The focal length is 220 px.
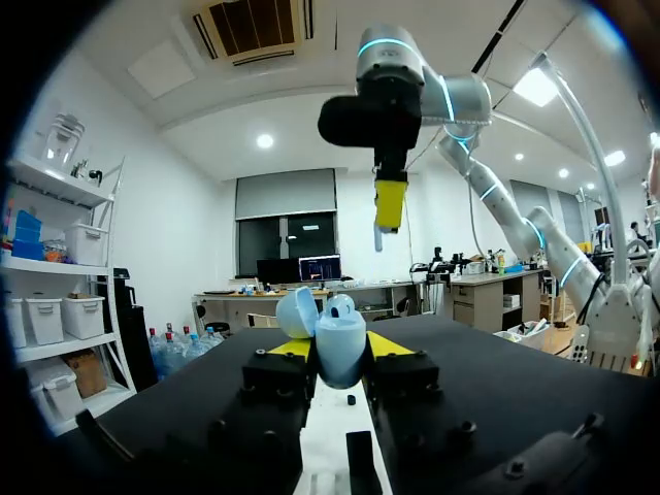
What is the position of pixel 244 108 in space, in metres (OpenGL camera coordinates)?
(-0.897, 1.349, -1.578)

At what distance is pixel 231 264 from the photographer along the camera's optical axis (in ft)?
9.624

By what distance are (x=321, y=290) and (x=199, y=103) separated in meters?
2.391

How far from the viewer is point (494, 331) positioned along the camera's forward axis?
4.879 ft

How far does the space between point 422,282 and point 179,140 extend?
325.1 cm

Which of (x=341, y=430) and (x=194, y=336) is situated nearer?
(x=341, y=430)

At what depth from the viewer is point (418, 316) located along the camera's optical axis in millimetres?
698

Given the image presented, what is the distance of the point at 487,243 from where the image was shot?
2946 millimetres

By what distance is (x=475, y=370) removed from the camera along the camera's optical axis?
25.9 centimetres

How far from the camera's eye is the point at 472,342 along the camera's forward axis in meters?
0.373

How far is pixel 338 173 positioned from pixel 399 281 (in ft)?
5.910

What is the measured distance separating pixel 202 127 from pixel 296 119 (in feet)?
3.344

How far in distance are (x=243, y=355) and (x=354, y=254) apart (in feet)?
8.668

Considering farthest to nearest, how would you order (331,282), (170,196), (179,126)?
(331,282), (170,196), (179,126)

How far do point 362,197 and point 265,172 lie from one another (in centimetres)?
151.3

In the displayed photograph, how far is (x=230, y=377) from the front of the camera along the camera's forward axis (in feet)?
0.984

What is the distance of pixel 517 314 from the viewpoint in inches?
62.92

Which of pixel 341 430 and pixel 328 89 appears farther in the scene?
pixel 328 89

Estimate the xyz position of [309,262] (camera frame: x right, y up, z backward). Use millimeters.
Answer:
(-384, -137, -2750)

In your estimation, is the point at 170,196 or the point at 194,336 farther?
the point at 170,196

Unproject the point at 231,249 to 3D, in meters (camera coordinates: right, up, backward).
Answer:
(-1.621, 0.040, -2.964)

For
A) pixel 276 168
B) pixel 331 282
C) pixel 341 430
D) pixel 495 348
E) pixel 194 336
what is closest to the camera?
pixel 341 430

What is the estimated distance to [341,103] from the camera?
19.4 centimetres
